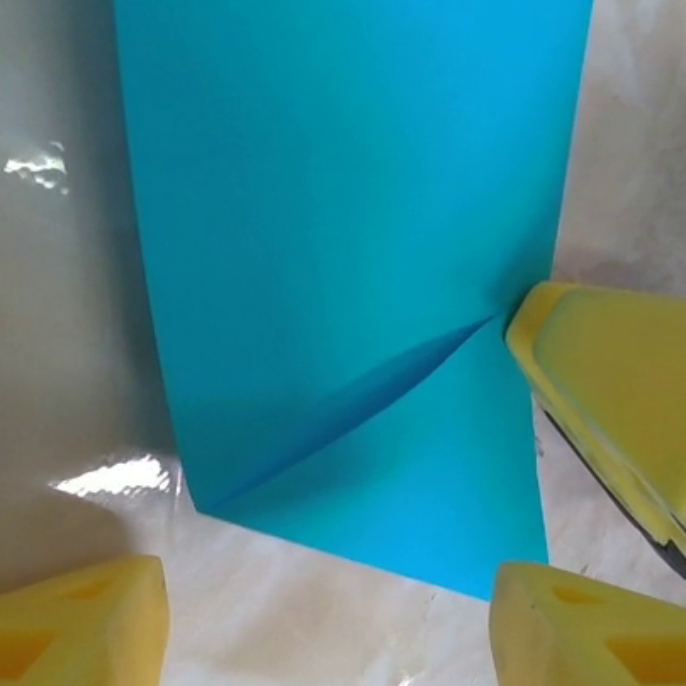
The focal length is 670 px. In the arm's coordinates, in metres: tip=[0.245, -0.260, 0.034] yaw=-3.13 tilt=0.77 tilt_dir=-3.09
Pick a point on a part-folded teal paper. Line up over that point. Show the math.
Part-folded teal paper: pixel (348, 102)
Spot straight below the gripper: (246, 525)
Gap right in the image ≈ 0.022 m
Gap up in the image ≈ 0.063 m
Image right, in the arm's axes = (cos(yaw), sin(yaw)) = (cos(-3.13), sin(-3.13)) = (-1.000, -0.012)
Image up, in the arm's axes = (-sin(yaw), cos(yaw)) = (0.012, -1.000)
Move = gap right × image right + gap up × image up = 0.022 × (-1.000, -0.012) + 0.063 × (0.012, -1.000) = (-0.021, -0.063) m
Goal = tip + move = (0.245, -0.260) + (-0.021, -0.063) = (0.224, -0.323) m
Length of the move = √((-0.021)² + (-0.063)²) = 0.066 m
Lined up to begin with (within 0.02 m)? 0.066 ≥ 0.02, so no
